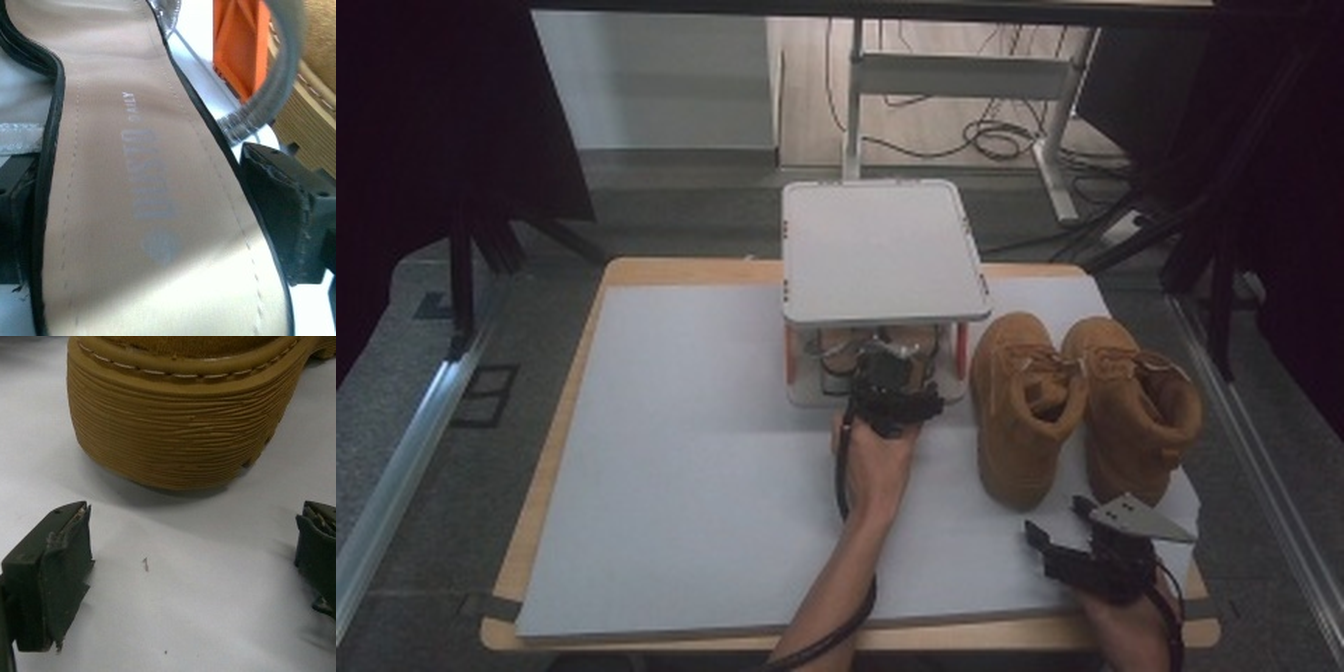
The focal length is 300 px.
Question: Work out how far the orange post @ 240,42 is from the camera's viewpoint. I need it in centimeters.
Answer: approx. 15.3 cm

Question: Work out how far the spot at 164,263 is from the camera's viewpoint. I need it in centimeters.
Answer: approx. 6.2 cm

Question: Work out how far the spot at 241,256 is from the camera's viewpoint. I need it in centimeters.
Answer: approx. 6.6 cm

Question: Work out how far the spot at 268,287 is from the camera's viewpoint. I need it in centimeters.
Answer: approx. 6.3 cm

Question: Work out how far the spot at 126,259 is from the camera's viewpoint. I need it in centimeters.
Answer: approx. 6.2 cm

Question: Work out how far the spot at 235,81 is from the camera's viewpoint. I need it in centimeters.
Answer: approx. 16.3 cm

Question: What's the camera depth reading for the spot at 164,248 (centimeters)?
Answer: approx. 6.5 cm

